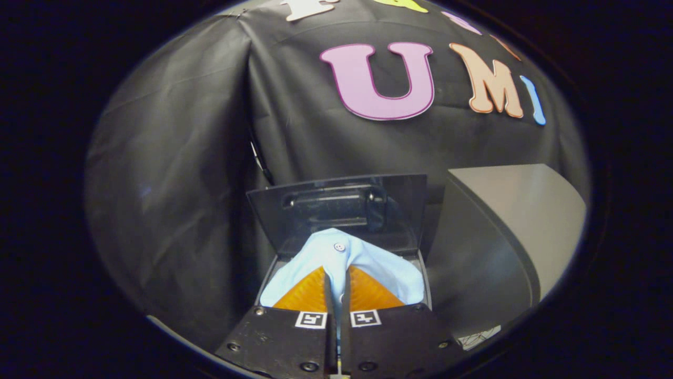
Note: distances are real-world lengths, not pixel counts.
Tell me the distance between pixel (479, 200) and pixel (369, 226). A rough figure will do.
20cm
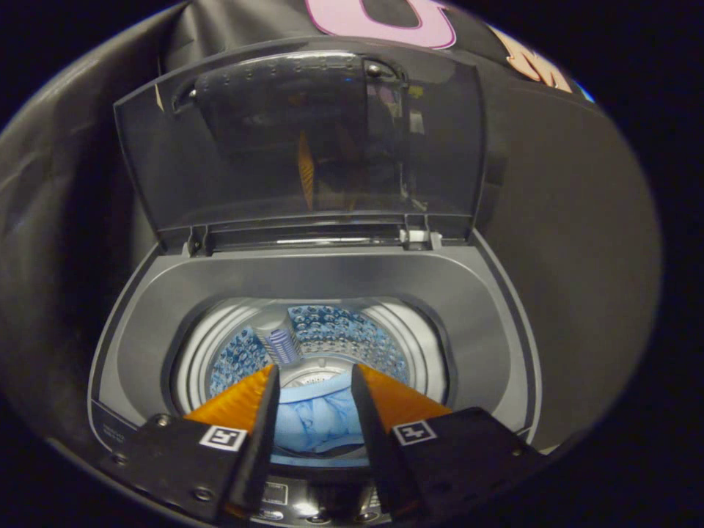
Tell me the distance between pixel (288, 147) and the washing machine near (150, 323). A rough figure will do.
23cm
